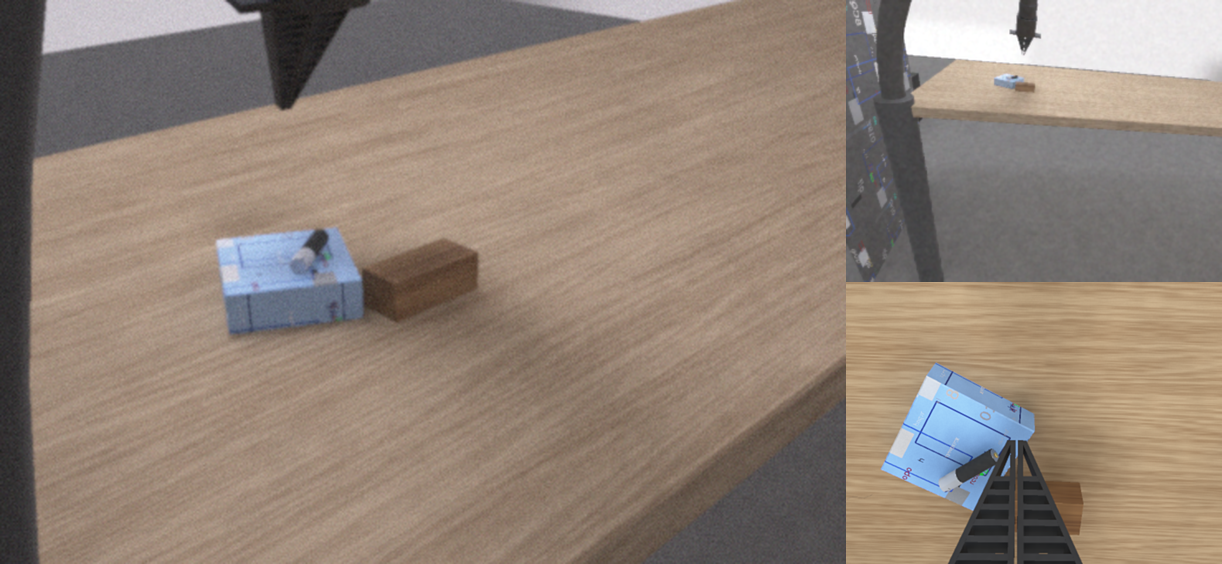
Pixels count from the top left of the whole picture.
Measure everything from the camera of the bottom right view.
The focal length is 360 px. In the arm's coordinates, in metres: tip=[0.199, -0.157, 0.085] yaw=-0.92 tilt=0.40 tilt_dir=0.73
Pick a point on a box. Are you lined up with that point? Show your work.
Box: at (954, 434)
Where the gripper would land: (1022, 363)
Offset right in the picture ~ -0.043 m
Offset up in the picture ~ -0.040 m
Picture right, in the arm's axes = (cos(yaw), sin(yaw)) = (cos(-0.92), sin(-0.92)) = (0.606, -0.796)
Picture up, in the arm's axes = (-sin(yaw), cos(yaw)) = (0.796, 0.606)
Move = offset right * picture right + offset up * picture up = -0.043 * (0.606, -0.796) + (-0.040) * (0.796, 0.606) = (-0.058, 0.010) m
Target = tip + move = (0.199, -0.157) + (-0.058, 0.010) = (0.141, -0.147) m
Length of the move = sqrt((-0.058)**2 + 0.010**2) = 0.059 m
Lined up (within 0.02 m)? 0.059 >= 0.02, so no
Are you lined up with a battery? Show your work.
Battery: at (968, 470)
Where the gripper would land: (1022, 363)
Offset right in the picture ~ -0.033 m
Offset up in the picture ~ -0.062 m
Picture right, in the arm's axes = (cos(yaw), sin(yaw)) = (cos(-0.92), sin(-0.92)) = (0.606, -0.796)
Picture up, in the arm's axes = (-sin(yaw), cos(yaw)) = (0.796, 0.606)
Move = offset right * picture right + offset up * picture up = -0.033 * (0.606, -0.796) + (-0.062) * (0.796, 0.606) = (-0.069, -0.011) m
Target = tip + move = (0.199, -0.157) + (-0.069, -0.011) = (0.130, -0.168) m
Length of the move = sqrt((-0.069)**2 + (-0.011)**2) = 0.070 m
Lined up (within 0.02 m)? 0.070 >= 0.02, so no
